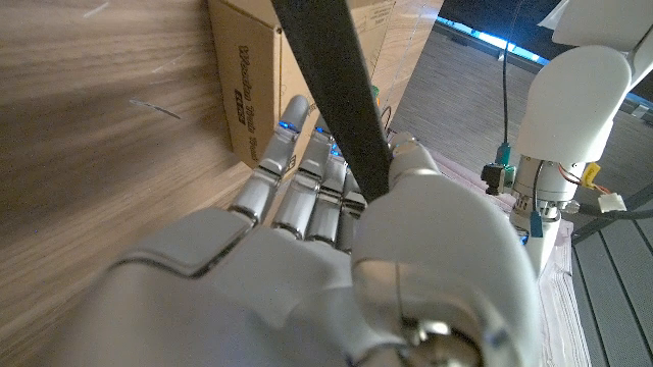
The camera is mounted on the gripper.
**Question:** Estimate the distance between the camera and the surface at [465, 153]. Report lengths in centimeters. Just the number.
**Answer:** 120.0

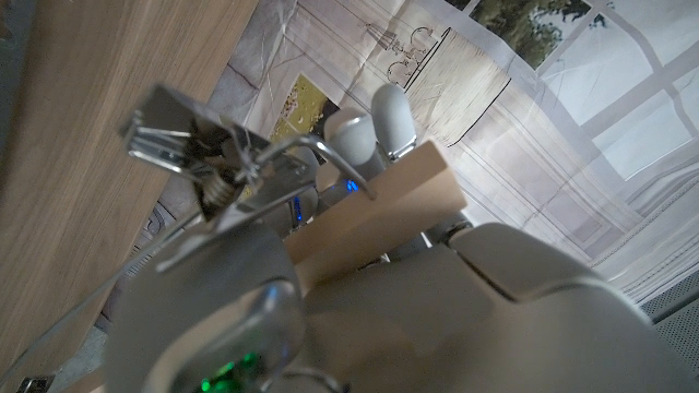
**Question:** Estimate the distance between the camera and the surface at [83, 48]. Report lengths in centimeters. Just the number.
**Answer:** 26.1

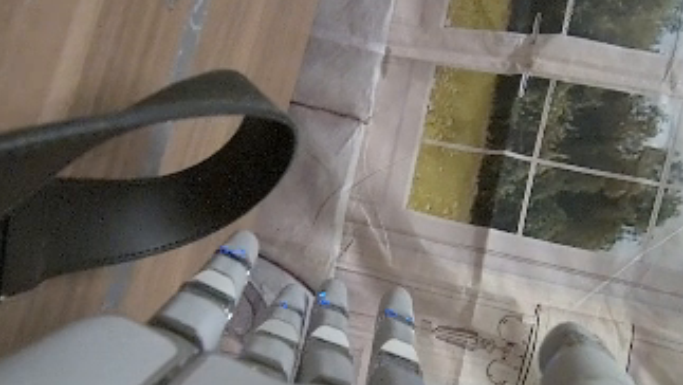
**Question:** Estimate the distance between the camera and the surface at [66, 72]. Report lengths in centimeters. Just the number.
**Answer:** 17.4

